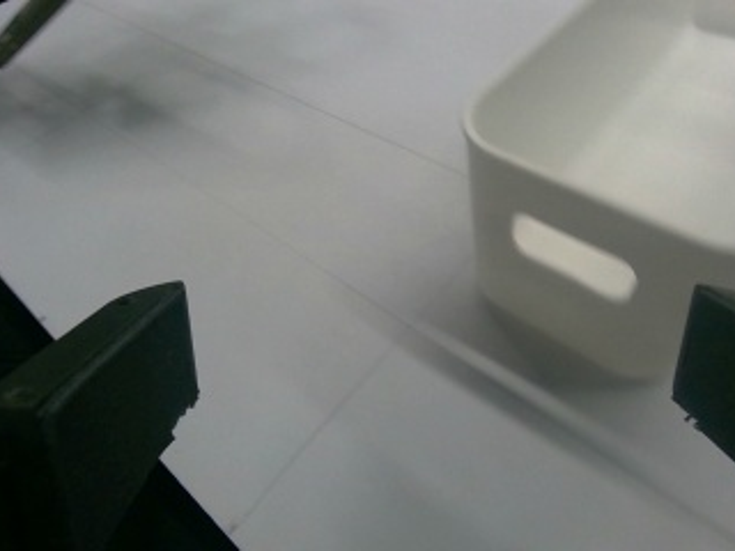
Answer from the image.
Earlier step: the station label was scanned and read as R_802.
- How far apart, point to point, are the bin @ (683, 173) and the surface at (409, 295) in mm?
- 158 mm
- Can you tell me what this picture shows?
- A white plastic bin with a handle hole sits on a pale surface with visible seams, with two dark gripper fingers at the sides of the view.
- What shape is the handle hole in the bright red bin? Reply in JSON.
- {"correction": "The bin is white, not bright red.", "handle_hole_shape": "elongated with rounded ends"}
- How far away from the viewer does the surface at (449, 405) sit in mm?
- 204 mm
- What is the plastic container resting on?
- A pale, flat surface with seams
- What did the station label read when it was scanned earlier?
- R_802
